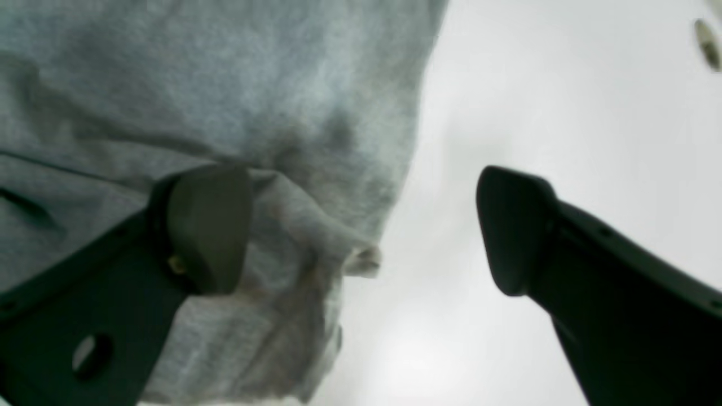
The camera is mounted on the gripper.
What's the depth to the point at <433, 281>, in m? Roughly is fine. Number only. 0.22
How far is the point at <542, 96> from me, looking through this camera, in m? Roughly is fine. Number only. 0.26
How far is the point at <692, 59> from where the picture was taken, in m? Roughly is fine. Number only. 0.31
